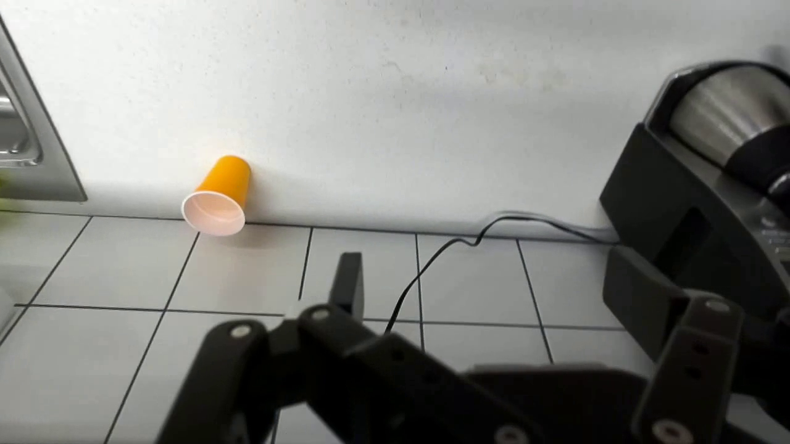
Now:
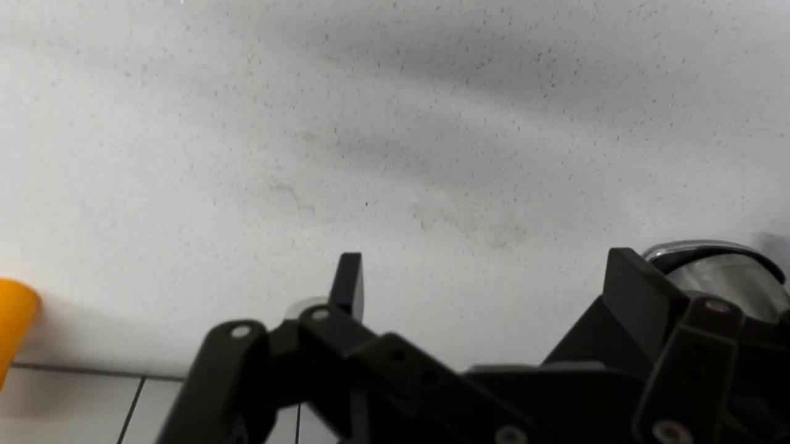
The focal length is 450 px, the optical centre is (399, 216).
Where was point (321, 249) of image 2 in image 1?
[420, 109]
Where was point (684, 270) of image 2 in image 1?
[701, 86]
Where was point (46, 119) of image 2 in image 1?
[253, 39]
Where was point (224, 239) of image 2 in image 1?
[357, 109]
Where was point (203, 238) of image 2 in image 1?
[343, 111]
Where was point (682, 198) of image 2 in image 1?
[689, 25]
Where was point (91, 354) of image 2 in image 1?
[280, 211]
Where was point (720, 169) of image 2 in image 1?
out of view
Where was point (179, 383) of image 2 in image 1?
[335, 231]
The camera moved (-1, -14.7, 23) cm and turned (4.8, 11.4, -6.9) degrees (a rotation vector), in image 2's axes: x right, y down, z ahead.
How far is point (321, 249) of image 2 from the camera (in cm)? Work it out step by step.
Match in image 1: (420, 109)
Lens distortion: small
Without the rotation = (420, 109) rotated by (-4.8, -11.4, 6.9) degrees = (341, 145)
Shift in y = 145 − 249 = -104 px
Pixels from centre = 145 − 216 = -71 px
Depth = (focal length × move down − pixels from centre × move ahead) ÷ shift = (450 × (-14.7) − (-71) × 23) ÷ (-104) = (-6615 − (-1633)) ÷ (-104) = -4982 ÷ (-104) = 47.9 cm
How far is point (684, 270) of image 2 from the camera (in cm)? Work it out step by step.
Match in image 1: (701, 86)
Lens distortion: small
Without the rotation = (701, 86) rotated by (-4.8, -11.4, 6.9) degrees = (591, 165)
Shift in y = 165 − 270 = -105 px
Pixels from centre = 165 − 216 = -51 px
Depth = (focal length × move down − pixels from centre × move ahead) ÷ shift = (450 × (-14.7) − (-51) × 23) ÷ (-105) = (-6615 − (-1173)) ÷ (-105) = -5442 ÷ (-105) = 51.8 cm
